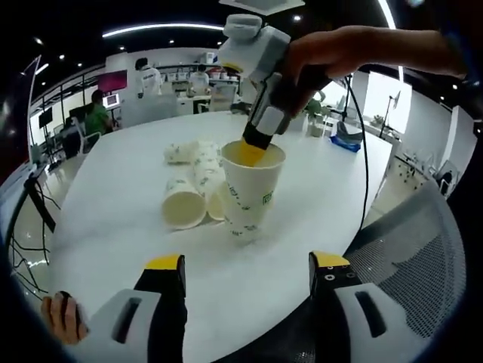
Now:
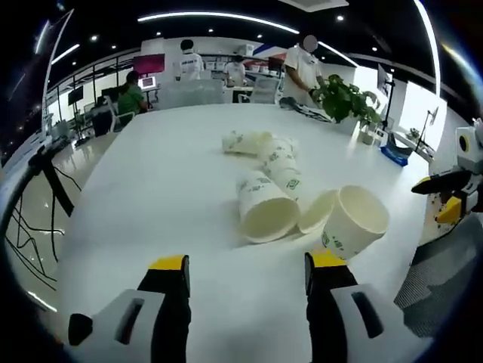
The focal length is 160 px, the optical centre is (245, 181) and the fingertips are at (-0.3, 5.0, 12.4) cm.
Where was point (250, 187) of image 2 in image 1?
[169, 187]
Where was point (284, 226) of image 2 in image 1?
[199, 215]
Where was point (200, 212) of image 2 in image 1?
[143, 212]
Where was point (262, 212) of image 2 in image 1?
[173, 205]
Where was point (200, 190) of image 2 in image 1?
[145, 196]
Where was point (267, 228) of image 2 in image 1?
[185, 217]
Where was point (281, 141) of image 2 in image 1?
[208, 147]
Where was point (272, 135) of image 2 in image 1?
[199, 143]
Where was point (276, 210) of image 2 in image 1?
[185, 202]
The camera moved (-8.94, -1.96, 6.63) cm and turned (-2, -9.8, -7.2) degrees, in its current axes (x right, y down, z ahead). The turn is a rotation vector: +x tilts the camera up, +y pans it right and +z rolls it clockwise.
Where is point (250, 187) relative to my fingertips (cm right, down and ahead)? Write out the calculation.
Match in image 1: (169, 187)
Lens distortion: too large to triangulate
Depth by eye ~ 19.9 cm
Right of the camera = (x - centre x) * depth / focal length = (250 - 245) * 19.9 / 160 = 0.6 cm
Down from the camera = (y - centre y) * depth / focal length = (187 - 181) * 19.9 / 160 = 0.7 cm
Offset = (right, down, depth) - fingertips = (0.6, 0.7, 19.9) - (-0.3, 5.0, 12.4) = (0.9, -4.3, 7.5) cm
Would closing now pinch that exact spot? no
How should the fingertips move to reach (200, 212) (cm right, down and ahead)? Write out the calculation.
Match in image 1: (143, 212)
Lens distortion: too large to triangulate
Depth by eye ~ 23.5 cm
Right of the camera ~ -6.9 cm
Down from the camera ~ 4.6 cm
Offset = (right, down, depth) - fingertips = (-6.9, 4.6, 23.5) - (-0.3, 5.0, 12.4) = (-6.6, -0.4, 11.1) cm
Would closing now pinch that exact spot? no
